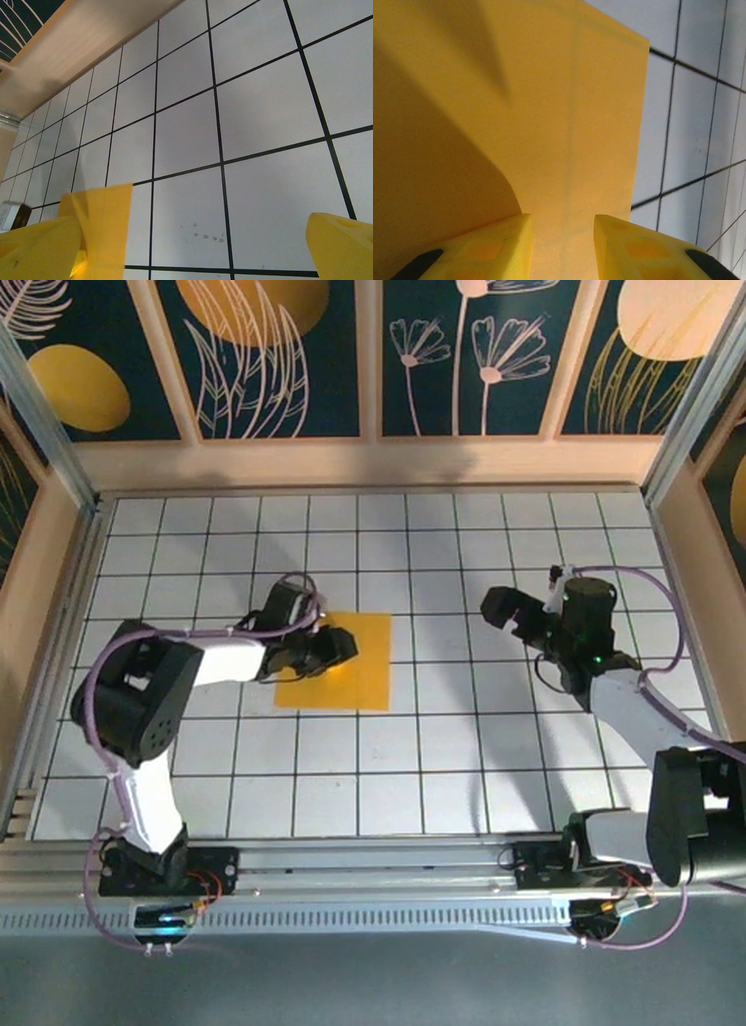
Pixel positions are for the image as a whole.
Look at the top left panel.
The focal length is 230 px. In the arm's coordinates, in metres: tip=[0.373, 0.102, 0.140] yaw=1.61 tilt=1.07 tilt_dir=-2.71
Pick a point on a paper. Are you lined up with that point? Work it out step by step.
Paper: pixel (103, 224)
Going straight down, the gripper lands at: (283, 243)
Error right in the image ≈ -0.242 m
Error up in the image ≈ 0.037 m
Image right, in the arm's axes = (cos(yaw), sin(yaw)) = (cos(1.61), sin(1.61)) = (-0.039, 0.999)
Image up, in the arm's axes = (-sin(yaw), cos(yaw)) = (-0.999, -0.039)
Move = error right × image right + error up × image up = -0.242 × (-0.039, 0.999) + 0.037 × (-0.999, -0.039) = (-0.028, -0.243) m
Target = tip + move = (0.373, 0.102) + (-0.028, -0.243) = (0.345, -0.141) m
Distance to move = √((-0.028)² + (-0.243)²) = 0.245 m
Lined up (within 0.02 m)? 0.245 ≥ 0.02, so no
